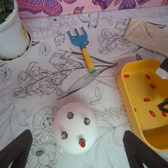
> how far to the blue rake at (x=84, y=47) from gripper tips in each direction
(Unit: cm) Digits only. Count left and up and forward as positive.
-2.4, 3.2, 34.2
> From the fingertips, how would one move along the gripper's axes to arrive at the red cap at (x=83, y=144) in cm? Digits only. Use signs: + is left and up and forward.
-0.9, -9.0, 4.8
> left or right of the jaws: the protruding screws at (x=70, y=115)
left
> Hey, is the white dome at (x=77, y=126) within 24 centimeters of your fingertips right now? Yes or no?
Yes.
> left or right of the gripper, the potted plant at (x=3, y=36)?
left
> What's the approach distance from the fingertips to the protruding screws at (x=70, y=115) in cm? Digits only.
9.5
